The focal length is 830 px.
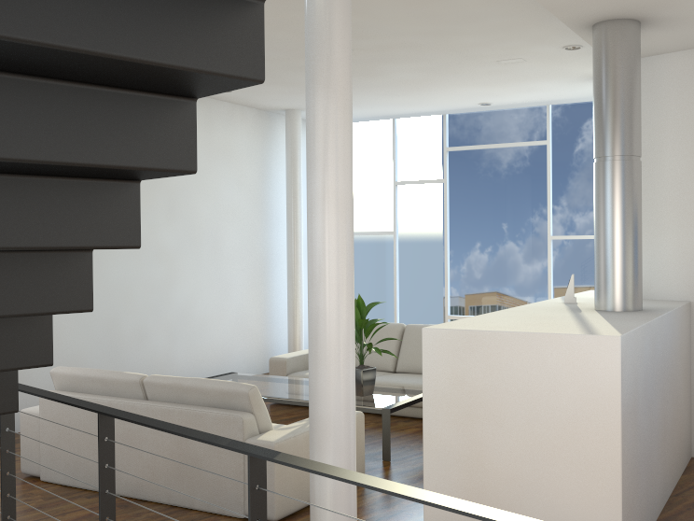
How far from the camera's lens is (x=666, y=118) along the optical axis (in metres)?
4.49

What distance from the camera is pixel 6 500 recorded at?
285cm

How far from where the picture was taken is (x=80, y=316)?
18.9 ft

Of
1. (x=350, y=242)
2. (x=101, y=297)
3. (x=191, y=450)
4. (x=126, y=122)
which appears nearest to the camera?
(x=126, y=122)

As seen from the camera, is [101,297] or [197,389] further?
[101,297]

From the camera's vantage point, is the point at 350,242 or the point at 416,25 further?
the point at 416,25

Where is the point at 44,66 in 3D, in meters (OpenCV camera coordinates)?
(-0.55, -0.35, 1.51)

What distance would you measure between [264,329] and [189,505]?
3928 millimetres

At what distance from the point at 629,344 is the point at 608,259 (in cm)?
96

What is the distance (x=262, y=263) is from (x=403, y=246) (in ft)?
4.78

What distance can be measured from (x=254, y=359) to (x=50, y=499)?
3.62m

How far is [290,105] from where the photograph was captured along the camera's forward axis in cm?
734

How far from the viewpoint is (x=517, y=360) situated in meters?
2.99

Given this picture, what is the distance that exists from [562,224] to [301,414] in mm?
3088

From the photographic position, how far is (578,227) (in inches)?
287

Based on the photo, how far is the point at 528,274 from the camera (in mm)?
7521

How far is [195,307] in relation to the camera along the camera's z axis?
6776 millimetres

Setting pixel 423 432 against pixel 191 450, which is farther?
pixel 191 450

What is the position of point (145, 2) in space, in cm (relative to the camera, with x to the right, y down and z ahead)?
(-36, -46, 149)

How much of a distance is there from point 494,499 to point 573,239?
182 inches

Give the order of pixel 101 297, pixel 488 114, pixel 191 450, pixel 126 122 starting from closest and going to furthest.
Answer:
pixel 126 122 < pixel 191 450 < pixel 101 297 < pixel 488 114

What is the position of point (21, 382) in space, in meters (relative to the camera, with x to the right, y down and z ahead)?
(-2.07, 0.77, 5.34)

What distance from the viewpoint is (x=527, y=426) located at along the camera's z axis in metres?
2.98
